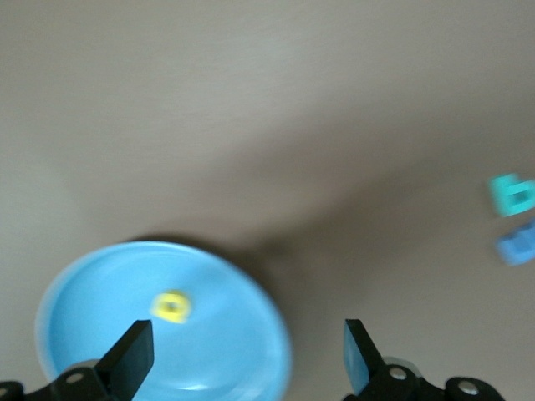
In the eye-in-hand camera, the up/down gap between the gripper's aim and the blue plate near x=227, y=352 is 7.5 cm down.
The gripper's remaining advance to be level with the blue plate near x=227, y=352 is 10.6 cm.
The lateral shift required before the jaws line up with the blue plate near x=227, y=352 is 2.6 cm to the left.
